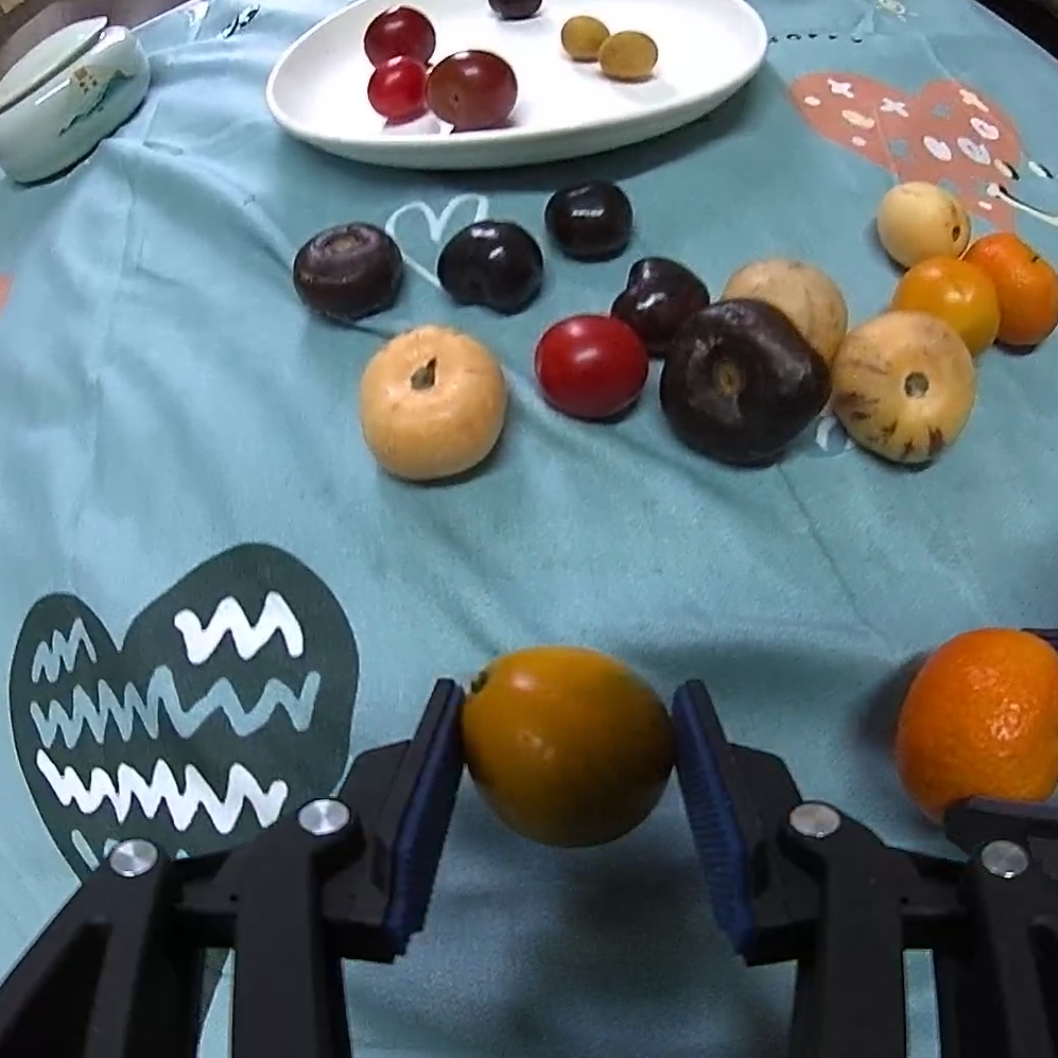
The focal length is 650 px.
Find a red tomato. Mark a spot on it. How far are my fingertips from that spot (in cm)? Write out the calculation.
Where the fingertips would meet: at (565, 698), depth ≈ 13.1 cm
Red tomato: at (593, 361), depth ≈ 18.0 cm
Forward = object depth - fingertip depth = 18.0 - 13.1 = 4.9 cm
Right of the fingertips ≈ 0.8 cm
Down from the fingertips ≈ -8.2 cm
Straight-line distance = sqrt(forward^2 + right^2 + down^2) = sqrt(4.9^2 + 0.8^2 + (-8.2)^2) = 9.6 cm
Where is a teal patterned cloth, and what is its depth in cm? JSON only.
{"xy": [139, 590], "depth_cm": 17.6}
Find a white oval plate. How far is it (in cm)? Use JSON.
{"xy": [711, 39], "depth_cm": 27.2}
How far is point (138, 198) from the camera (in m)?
0.27
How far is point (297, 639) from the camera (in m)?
0.17
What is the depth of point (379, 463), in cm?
17.8
